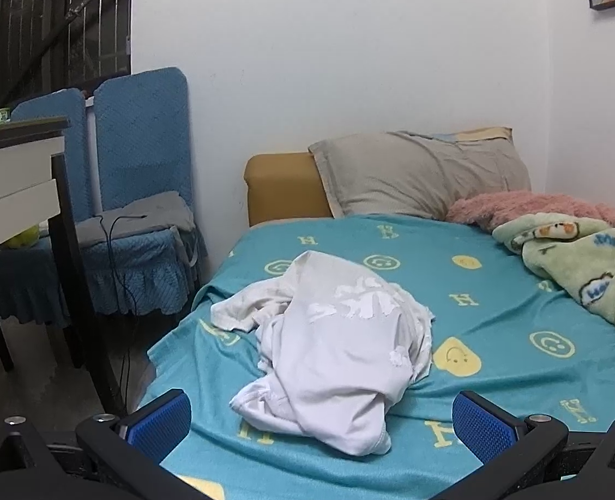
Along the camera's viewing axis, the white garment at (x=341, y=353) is 392 millimeters out.
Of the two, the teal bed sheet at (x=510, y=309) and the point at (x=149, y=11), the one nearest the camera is the teal bed sheet at (x=510, y=309).
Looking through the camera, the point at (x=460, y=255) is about 889 millimeters away.
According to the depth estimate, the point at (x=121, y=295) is 1058 millimeters from the camera.
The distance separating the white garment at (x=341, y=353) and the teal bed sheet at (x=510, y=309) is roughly 374 millimeters.
